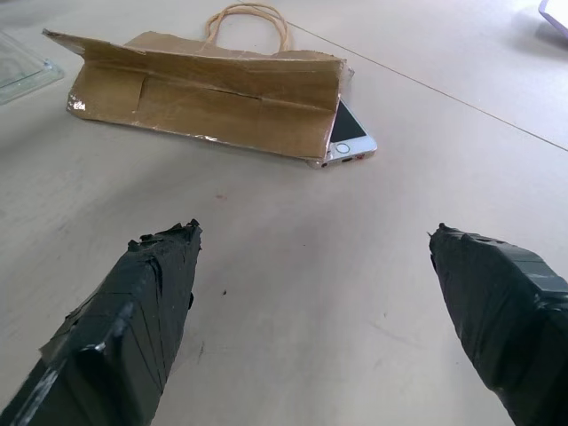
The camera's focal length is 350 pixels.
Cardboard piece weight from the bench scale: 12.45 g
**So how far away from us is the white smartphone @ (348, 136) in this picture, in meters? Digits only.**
0.261

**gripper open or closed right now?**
It's open, with a wide gap between the two fingers.

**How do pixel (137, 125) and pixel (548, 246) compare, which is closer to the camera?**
pixel (548, 246)

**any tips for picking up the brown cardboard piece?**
grip gently, it could crush

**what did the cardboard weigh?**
12.45 g

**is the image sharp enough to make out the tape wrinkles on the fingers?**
yes, wrinkles are visible

